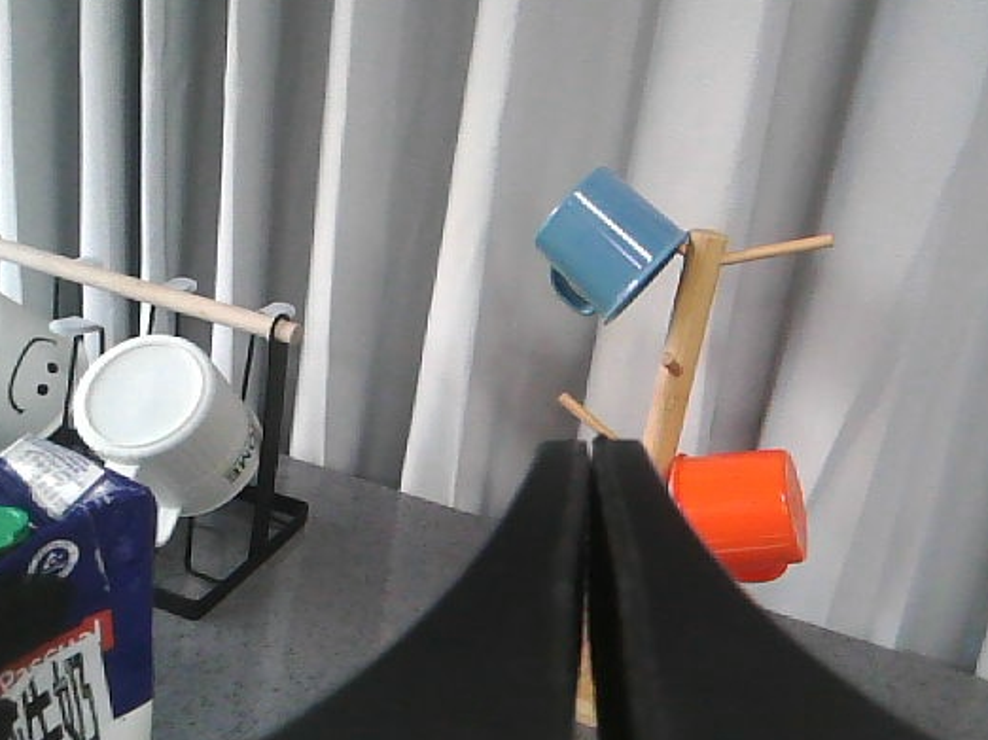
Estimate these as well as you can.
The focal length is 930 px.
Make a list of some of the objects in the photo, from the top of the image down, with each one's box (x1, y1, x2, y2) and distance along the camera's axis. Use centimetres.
1. blue mug: [536, 167, 687, 322], 53.0 cm
2. wooden mug tree: [558, 229, 835, 727], 54.3 cm
3. white mug: [74, 335, 261, 545], 52.0 cm
4. red mug: [668, 449, 806, 583], 54.5 cm

